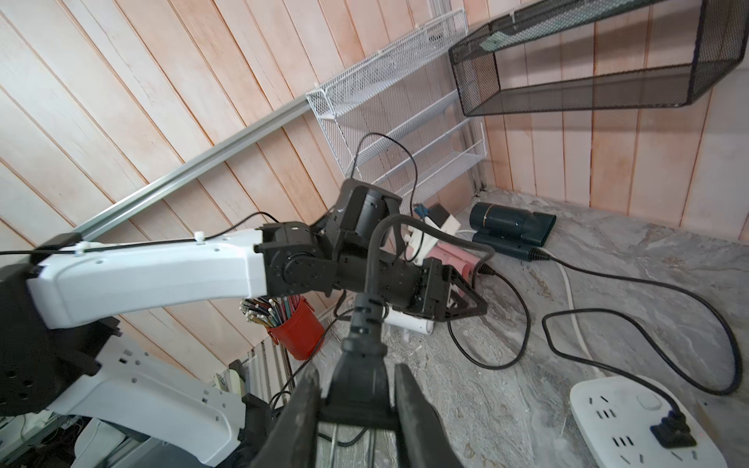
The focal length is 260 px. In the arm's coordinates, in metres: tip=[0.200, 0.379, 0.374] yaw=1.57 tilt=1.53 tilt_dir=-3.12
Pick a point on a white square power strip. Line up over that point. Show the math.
White square power strip: at (617, 410)
Spot straight below the gripper: (361, 379)
Offset right in the picture ~ 0.169 m
Offset up in the picture ~ 0.110 m, after correcting for the viewing angle (in raw pixels, the point is below the landing spot)
Picture right, in the arm's axes = (cos(yaw), sin(yaw)) = (cos(1.57), sin(1.57)) = (0.001, 1.000)
Picture up, in the arm's axes = (-sin(yaw), cos(yaw)) = (-1.000, 0.001)
Move = offset right * picture right + offset up * picture up = 0.169 * (0.001, 1.000) + 0.110 * (-1.000, 0.001) = (-0.110, 0.169) m
Target = tip + move = (0.200, 0.379) + (-0.110, 0.169) = (0.090, 0.548) m
Length of the move = sqrt((-0.110)**2 + 0.169**2) = 0.202 m
Lined up to begin with (within 0.02 m)? 0.202 >= 0.02, so no
